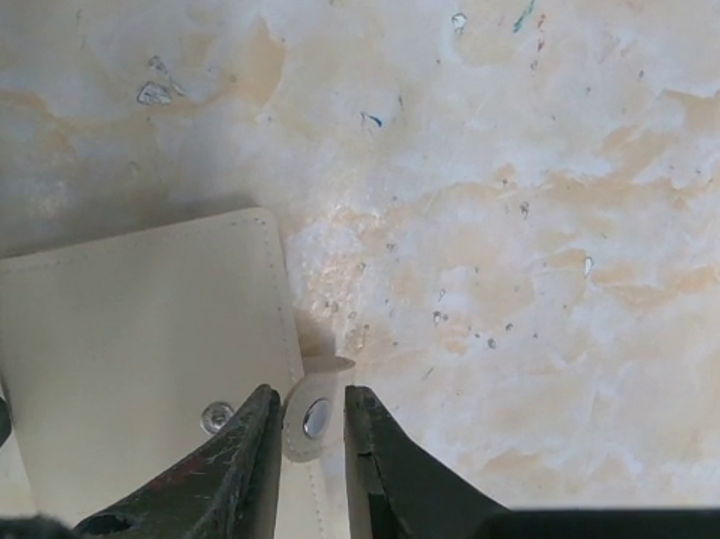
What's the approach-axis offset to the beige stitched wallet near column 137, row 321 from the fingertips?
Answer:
~0.8 in.
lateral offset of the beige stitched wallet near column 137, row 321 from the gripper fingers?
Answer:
1.7 in left.
